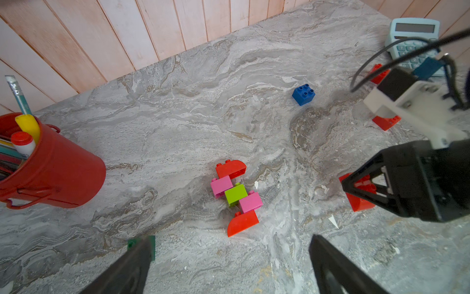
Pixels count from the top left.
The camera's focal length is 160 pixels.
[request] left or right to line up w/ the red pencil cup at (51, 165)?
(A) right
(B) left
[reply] (B)
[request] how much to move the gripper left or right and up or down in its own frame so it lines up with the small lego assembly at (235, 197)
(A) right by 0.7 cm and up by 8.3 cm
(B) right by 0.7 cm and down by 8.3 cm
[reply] (B)
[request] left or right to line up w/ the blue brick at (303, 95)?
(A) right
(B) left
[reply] (A)
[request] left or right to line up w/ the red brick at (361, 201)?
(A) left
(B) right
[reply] (B)
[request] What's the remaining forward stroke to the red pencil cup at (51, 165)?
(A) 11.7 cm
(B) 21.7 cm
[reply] (A)
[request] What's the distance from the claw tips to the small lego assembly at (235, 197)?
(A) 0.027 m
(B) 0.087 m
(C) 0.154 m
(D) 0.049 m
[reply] (C)
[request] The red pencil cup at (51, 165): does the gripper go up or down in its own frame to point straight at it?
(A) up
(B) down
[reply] (B)
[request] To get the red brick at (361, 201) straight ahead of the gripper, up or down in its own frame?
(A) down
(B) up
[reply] (A)
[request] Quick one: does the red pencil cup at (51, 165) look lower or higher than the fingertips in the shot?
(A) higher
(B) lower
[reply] (A)
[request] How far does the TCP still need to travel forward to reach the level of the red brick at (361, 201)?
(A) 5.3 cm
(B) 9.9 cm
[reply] (B)
